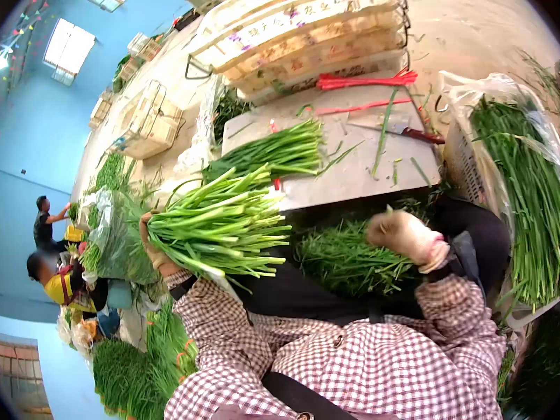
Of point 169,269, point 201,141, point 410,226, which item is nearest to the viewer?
point 410,226

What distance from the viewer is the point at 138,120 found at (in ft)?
3.881

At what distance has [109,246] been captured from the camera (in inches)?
36.80

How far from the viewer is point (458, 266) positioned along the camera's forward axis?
223 millimetres

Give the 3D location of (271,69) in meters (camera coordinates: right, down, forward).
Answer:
(-0.027, -0.474, 0.616)

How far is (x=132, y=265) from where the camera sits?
105.7 cm

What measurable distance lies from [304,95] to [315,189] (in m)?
0.374

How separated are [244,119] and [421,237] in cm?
71.7

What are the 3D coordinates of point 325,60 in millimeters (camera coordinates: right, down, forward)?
(154, -501, 582)

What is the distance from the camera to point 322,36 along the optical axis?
0.483 m

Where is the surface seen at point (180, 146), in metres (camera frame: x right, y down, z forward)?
(-0.796, -0.519, 1.551)

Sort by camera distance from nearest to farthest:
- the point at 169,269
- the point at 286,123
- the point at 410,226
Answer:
the point at 410,226 → the point at 169,269 → the point at 286,123

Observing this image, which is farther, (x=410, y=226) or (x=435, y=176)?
(x=435, y=176)

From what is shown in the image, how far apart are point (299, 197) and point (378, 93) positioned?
0.422 m

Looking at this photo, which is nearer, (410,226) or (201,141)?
(410,226)

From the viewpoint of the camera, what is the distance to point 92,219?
1924mm

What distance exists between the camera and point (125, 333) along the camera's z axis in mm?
1426

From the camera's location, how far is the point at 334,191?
0.541m

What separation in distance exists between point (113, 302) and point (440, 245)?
7.963ft

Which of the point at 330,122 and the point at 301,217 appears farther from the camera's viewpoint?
the point at 301,217

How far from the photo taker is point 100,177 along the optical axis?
6.843 feet

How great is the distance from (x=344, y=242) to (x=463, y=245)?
385mm

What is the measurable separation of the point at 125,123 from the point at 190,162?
4.650 ft
